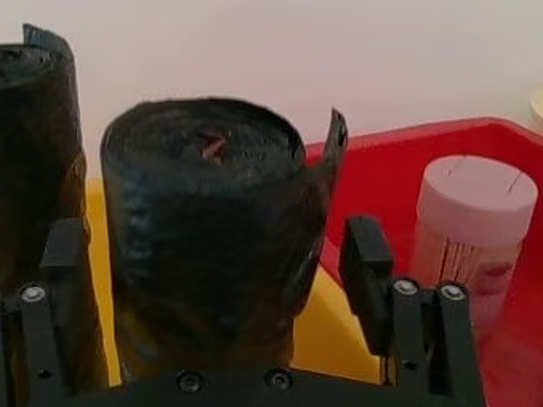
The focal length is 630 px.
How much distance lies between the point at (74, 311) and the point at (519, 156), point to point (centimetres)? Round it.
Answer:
Roughly 30 centimetres in a straight line.
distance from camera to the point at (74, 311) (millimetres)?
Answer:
Looks like 153 millimetres.
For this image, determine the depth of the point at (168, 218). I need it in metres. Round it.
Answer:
It's 0.12 metres away.
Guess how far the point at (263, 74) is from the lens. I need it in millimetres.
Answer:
The depth is 385 millimetres.
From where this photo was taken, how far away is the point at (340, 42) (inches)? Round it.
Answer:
Depth: 16 inches.
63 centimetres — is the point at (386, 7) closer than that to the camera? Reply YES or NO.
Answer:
YES
